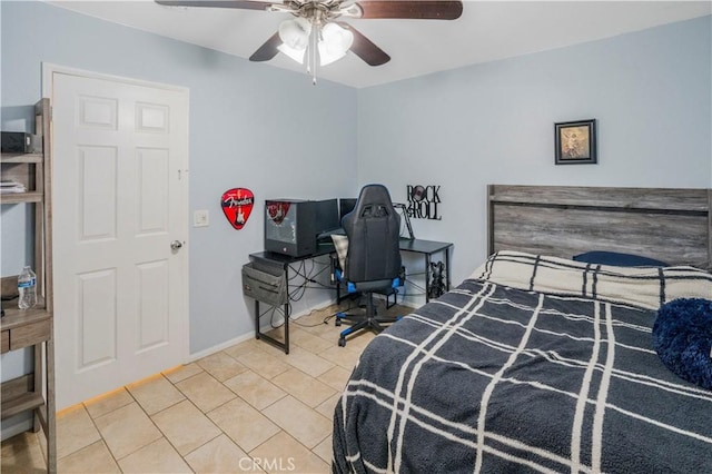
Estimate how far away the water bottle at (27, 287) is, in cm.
179.4
